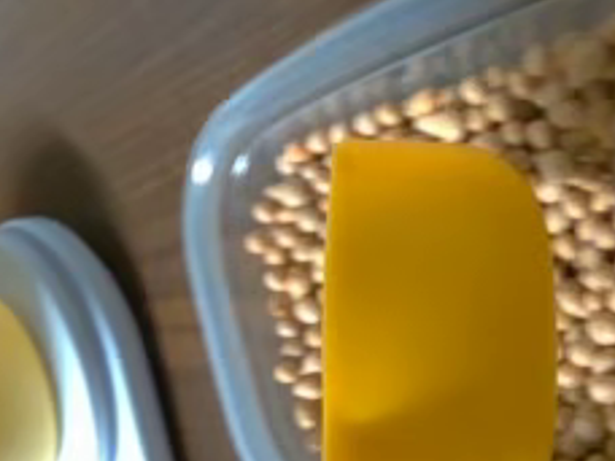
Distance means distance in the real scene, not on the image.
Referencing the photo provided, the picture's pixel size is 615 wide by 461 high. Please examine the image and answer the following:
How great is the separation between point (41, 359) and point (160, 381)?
5.3 centimetres

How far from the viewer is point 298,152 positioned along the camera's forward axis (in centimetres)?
21.8

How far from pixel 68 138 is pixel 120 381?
0.118 m

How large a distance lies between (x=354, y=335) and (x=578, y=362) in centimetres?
8.9

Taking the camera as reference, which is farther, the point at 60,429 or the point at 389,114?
the point at 60,429

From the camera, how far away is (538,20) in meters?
0.167

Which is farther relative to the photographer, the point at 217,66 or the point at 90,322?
the point at 90,322

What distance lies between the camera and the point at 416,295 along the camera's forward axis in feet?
0.371

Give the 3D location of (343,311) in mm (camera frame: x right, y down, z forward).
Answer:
(5, 10, 111)

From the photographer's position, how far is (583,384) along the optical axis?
0.181 m

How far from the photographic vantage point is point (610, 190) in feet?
0.564

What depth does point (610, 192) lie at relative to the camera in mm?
172

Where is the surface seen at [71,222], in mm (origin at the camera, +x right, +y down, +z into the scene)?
(-114, -3, 424)

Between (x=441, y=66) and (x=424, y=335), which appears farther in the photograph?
(x=441, y=66)

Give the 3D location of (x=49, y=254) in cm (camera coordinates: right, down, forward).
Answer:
(-11.4, 1.1, 39.0)

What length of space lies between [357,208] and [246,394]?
12.0 cm

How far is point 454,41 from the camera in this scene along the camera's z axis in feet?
0.579

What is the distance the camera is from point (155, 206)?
14.54 inches

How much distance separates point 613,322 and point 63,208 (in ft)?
1.019

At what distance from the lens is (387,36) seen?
179mm

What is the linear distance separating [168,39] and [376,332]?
0.256 m

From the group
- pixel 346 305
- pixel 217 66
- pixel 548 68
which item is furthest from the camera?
pixel 217 66

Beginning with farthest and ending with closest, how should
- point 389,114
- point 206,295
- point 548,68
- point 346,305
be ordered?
point 206,295 > point 389,114 > point 548,68 > point 346,305
